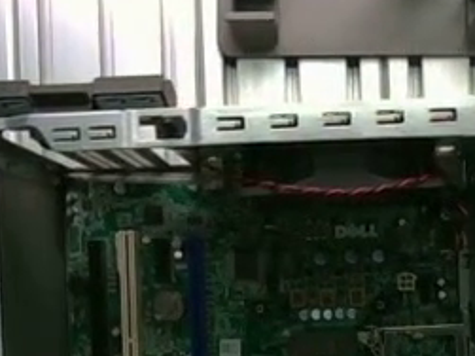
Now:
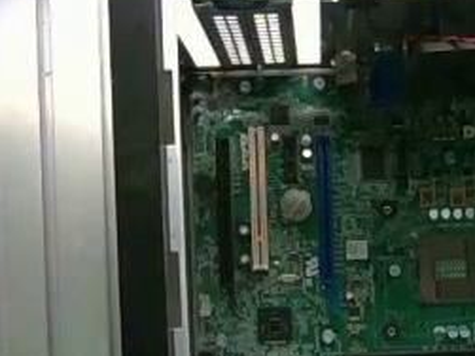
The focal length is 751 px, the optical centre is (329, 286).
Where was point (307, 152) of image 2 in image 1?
[178, 254]
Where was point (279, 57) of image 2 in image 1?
[146, 164]
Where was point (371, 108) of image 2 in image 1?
[244, 209]
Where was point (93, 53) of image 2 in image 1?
out of view
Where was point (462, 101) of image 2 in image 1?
[334, 201]
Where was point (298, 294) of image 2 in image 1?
out of view
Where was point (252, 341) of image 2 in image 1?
out of view
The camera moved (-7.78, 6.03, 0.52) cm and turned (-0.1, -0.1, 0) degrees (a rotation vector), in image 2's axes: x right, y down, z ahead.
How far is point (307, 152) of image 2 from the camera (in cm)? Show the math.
In image 1: (178, 254)
Lens distortion: small
With the camera's turn undone = (178, 254) rotated by (0.1, 0.1, 0) degrees = (179, 253)
Parallax in x = 179 - 307 = -128 px
Pixels from centre = 179 - 329 = -150 px
Depth = (focal length * move right - pixels from centre * move ahead) / parallax = (751 * (-7.78) - (-150) * 0.52) / (-128) = (-5842.78 - (-78)) / (-128) = -5764.78 / (-128) = 45.0 cm
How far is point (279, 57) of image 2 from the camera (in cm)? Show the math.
In image 1: (146, 164)
Lens distortion: small
With the camera's turn undone = (146, 164) rotated by (0.1, 0.1, 0) degrees = (147, 163)
Parallax in x = 147 - 279 = -132 px
Pixels from centre = 147 - 329 = -182 px
Depth = (focal length * move right - pixels from centre * move ahead) / parallax = (751 * (-7.78) - (-182) * 0.52) / (-132) = (-5842.78 - (-94.64)) / (-132) = -5748.14 / (-132) = 43.5 cm
